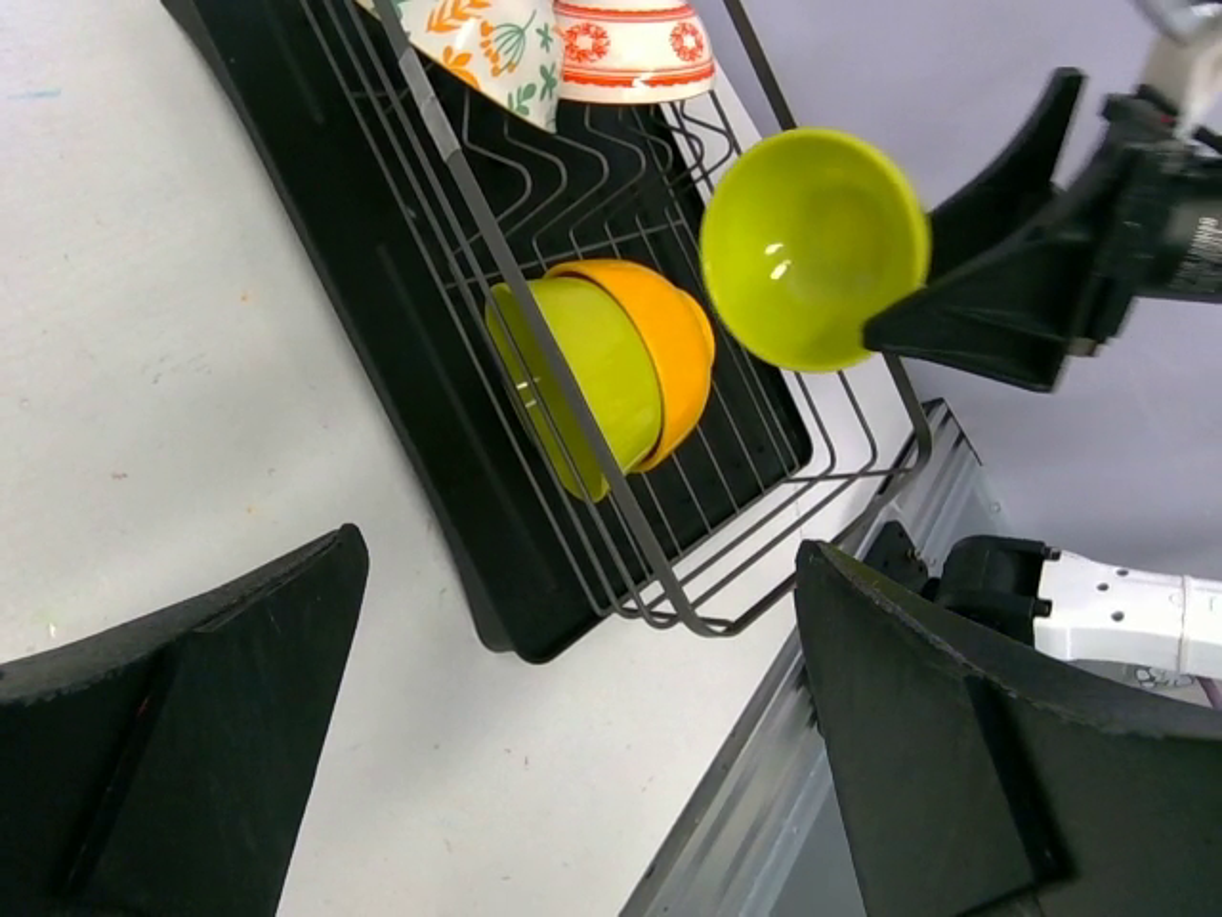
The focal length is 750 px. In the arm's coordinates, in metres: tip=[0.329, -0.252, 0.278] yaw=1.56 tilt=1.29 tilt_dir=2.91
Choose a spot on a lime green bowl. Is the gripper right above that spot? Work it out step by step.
Lime green bowl: pixel (816, 239)
Where the gripper would land: (262, 643)
Offset right in the picture ≈ 0.166 m
Offset up in the picture ≈ 0.180 m
Picture right, in the arm's axes = (cos(yaw), sin(yaw)) = (cos(1.56), sin(1.56)) = (0.011, 1.000)
Picture up, in the arm's axes = (-sin(yaw), cos(yaw)) = (-1.000, 0.011)
Move = offset right * picture right + offset up * picture up = 0.166 * (0.011, 1.000) + 0.180 * (-1.000, 0.011) = (-0.178, 0.168) m
Target = tip + move = (0.329, -0.252) + (-0.178, 0.168) = (0.151, -0.084) m
Length of the move = sqrt((-0.178)^2 + 0.168^2) = 0.245 m
Lined up (within 0.02 m)? 0.245 >= 0.02, so no
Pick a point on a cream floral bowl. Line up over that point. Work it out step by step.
Cream floral bowl: pixel (503, 46)
Where the gripper would land: (262, 643)
Offset right in the picture ≈ 0.026 m
Offset up in the picture ≈ 0.251 m
Picture right, in the arm's axes = (cos(yaw), sin(yaw)) = (cos(1.56), sin(1.56)) = (0.011, 1.000)
Picture up, in the arm's axes = (-sin(yaw), cos(yaw)) = (-1.000, 0.011)
Move = offset right * picture right + offset up * picture up = 0.026 * (0.011, 1.000) + 0.251 * (-1.000, 0.011) = (-0.251, 0.029) m
Target = tip + move = (0.329, -0.252) + (-0.251, 0.029) = (0.078, -0.223) m
Length of the move = sqrt((-0.251)^2 + 0.029^2) = 0.253 m
Lined up before the move (within 0.02 m)? 0.253 >= 0.02, so no
